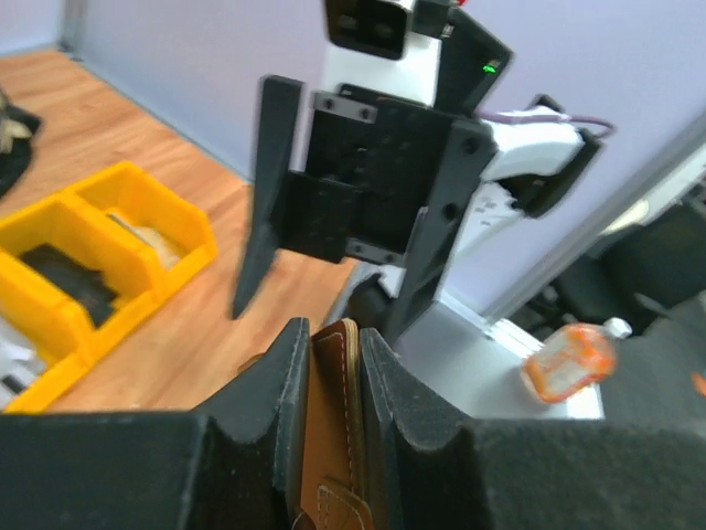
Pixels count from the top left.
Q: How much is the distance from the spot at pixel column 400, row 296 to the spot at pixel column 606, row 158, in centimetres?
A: around 70.2 cm
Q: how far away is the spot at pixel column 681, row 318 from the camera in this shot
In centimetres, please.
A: around 419.3 cm
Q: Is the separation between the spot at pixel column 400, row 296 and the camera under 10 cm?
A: no
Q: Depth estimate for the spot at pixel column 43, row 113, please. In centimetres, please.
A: around 75.3 cm
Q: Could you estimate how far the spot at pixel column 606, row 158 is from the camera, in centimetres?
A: around 78.2 cm
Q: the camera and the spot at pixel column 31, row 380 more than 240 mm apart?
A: yes
